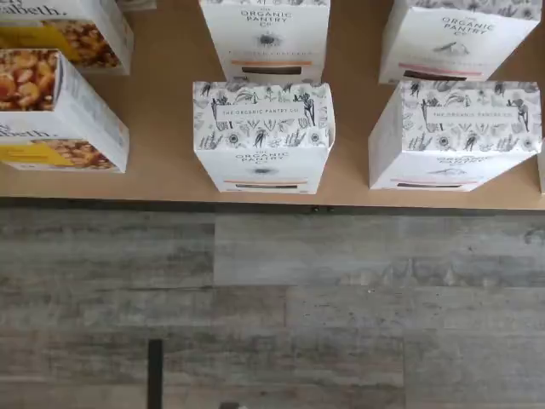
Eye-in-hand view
> What is the depth separation between the spot at pixel column 215, row 140 and the spot at pixel column 270, row 320, the farther of the two?
22.2 centimetres.
> Depth reading at the spot at pixel column 196, row 134?
44.6 centimetres.
> Camera-to-spot at pixel column 311, row 256 range?
68.2 centimetres.
> distance camera the spot at pixel column 476, row 267
67.6 centimetres.
> Give the depth of the spot at pixel column 360, row 201 relative to the camera.
62.3 centimetres.
> I'd like the distance from the camera to the spot at pixel column 489, row 228.
68.6 centimetres.
> How much distance lies between the spot at pixel column 476, row 267 and the spot at pixel column 196, row 134, point to point?
42.6 centimetres.
> How far is the spot at pixel column 489, row 228 away from the spot at pixel column 360, row 201?
19.4 centimetres.
